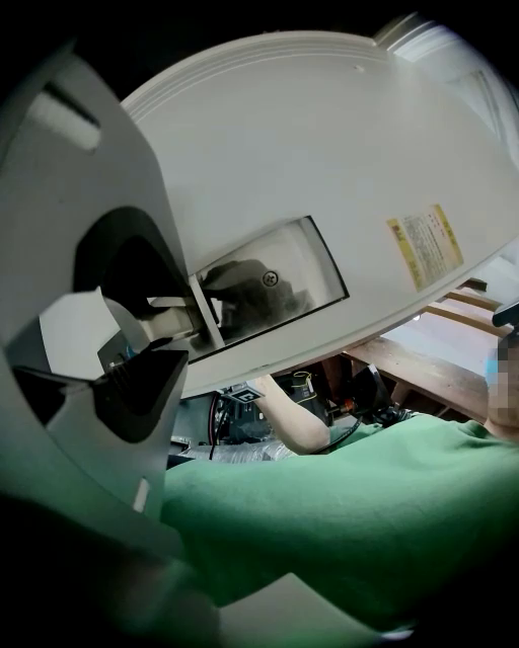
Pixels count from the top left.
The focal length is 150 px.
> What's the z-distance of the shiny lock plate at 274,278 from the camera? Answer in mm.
The depth of the shiny lock plate at 274,278 is 88 millimetres.
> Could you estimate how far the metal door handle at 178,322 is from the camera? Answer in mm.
The range from the camera to the metal door handle at 178,322 is 91 millimetres.
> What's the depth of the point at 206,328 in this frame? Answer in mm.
Along the camera's viewing axis, the point at 206,328 is 94 millimetres out.
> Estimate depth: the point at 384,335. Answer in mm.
The point at 384,335 lies at roughly 726 millimetres from the camera.
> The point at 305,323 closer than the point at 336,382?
yes
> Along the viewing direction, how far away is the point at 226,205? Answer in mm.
In camera coordinates, the point at 226,205 has a depth of 84 millimetres.
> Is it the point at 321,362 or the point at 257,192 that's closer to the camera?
The point at 321,362 and the point at 257,192 differ in depth, and the closer of them is the point at 257,192.
